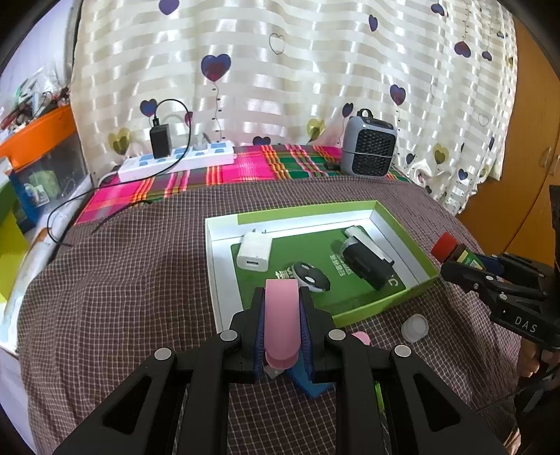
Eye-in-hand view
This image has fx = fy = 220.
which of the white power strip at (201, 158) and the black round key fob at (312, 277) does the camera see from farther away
the white power strip
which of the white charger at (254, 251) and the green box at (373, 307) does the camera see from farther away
the white charger
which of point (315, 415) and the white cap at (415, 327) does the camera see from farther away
the white cap at (415, 327)
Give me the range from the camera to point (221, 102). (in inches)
15.6in
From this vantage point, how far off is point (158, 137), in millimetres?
346mm
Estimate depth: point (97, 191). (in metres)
0.332m
